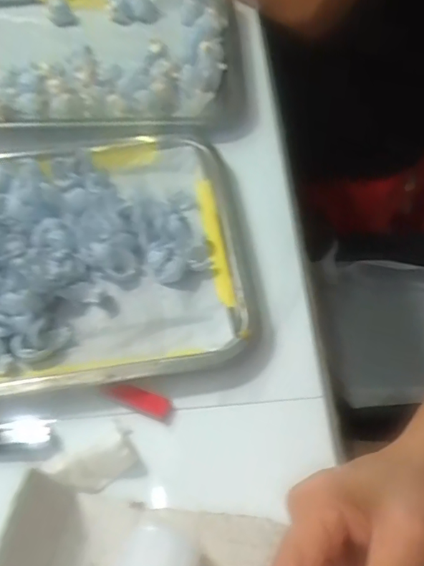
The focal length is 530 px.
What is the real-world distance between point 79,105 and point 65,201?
0.493 feet

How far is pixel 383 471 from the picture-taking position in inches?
9.14

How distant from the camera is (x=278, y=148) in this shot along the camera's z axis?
0.550 meters

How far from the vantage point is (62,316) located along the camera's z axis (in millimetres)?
427

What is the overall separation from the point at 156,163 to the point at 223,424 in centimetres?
27.4

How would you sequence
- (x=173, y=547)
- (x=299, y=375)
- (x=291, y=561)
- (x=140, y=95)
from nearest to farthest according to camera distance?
1. (x=291, y=561)
2. (x=173, y=547)
3. (x=299, y=375)
4. (x=140, y=95)

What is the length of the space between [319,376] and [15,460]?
22.2cm

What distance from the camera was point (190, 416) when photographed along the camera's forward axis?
15.02 inches

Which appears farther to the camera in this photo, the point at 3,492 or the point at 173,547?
the point at 3,492

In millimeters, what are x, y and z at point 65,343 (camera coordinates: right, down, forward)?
(-109, 48, 419)

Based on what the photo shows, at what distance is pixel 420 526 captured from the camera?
20.7cm

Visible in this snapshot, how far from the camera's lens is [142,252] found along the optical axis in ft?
1.531

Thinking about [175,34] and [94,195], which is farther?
[175,34]

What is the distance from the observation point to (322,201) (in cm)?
104.2

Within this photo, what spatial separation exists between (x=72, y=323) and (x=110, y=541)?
0.558ft

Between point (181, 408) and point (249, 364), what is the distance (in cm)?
5.9

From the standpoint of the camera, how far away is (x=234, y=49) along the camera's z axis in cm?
64.0

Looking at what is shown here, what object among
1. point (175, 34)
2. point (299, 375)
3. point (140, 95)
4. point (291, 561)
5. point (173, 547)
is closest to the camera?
point (291, 561)

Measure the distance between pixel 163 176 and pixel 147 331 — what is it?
0.172 metres

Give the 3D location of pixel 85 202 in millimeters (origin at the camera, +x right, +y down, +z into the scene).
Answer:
(-106, -65, 497)

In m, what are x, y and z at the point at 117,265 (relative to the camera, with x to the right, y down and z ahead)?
(-0.075, -0.011, 0.458)

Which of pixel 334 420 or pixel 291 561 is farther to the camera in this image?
pixel 334 420

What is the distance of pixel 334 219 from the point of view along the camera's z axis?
1.076m
